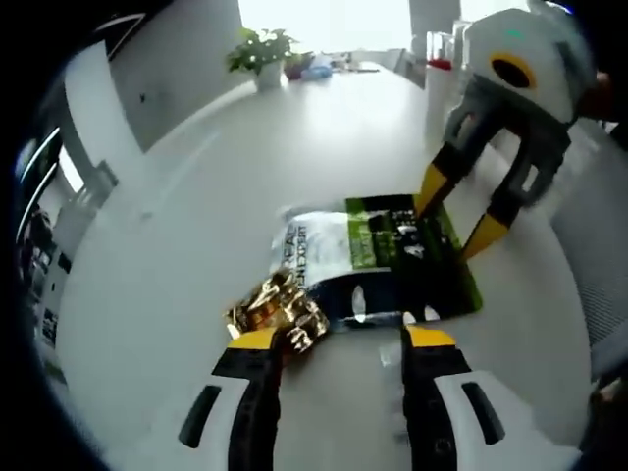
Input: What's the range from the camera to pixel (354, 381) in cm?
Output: Roughly 10.5 centimeters.
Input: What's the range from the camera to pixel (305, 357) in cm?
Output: Roughly 11.7 centimeters.
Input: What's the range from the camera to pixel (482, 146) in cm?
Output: Roughly 11.7 centimeters.
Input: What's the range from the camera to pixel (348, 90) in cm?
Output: Roughly 48.5 centimeters.
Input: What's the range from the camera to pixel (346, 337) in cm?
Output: Roughly 12.3 centimeters.
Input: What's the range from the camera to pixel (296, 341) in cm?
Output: Roughly 11.5 centimeters.
